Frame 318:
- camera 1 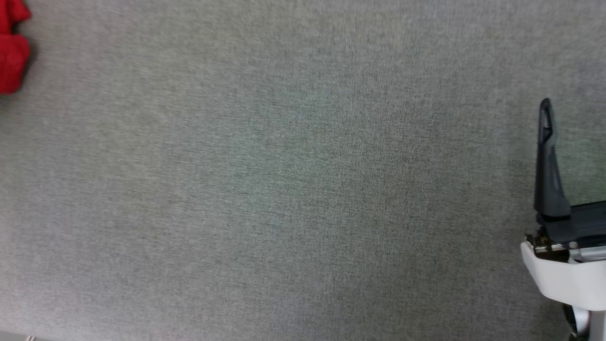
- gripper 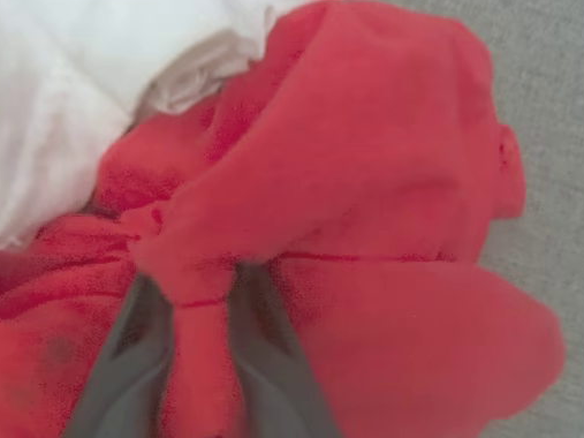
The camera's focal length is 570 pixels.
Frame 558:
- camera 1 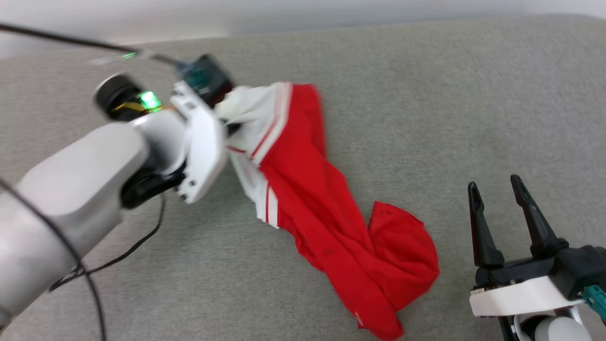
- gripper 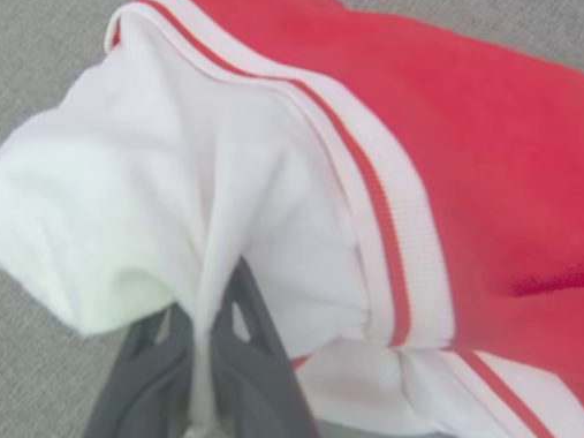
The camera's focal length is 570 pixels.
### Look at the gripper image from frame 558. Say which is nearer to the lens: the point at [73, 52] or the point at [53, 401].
Should be the point at [53, 401].

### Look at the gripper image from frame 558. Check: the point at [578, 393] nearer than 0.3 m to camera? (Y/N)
Y

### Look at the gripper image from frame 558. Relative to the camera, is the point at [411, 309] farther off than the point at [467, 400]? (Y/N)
N

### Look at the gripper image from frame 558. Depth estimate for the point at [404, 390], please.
Around 0.16 m.

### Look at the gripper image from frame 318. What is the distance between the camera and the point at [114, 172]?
It's 0.12 m away.

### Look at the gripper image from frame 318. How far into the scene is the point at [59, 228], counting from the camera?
That's 0.12 m.

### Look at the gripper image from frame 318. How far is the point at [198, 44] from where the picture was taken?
Roughly 0.11 m.

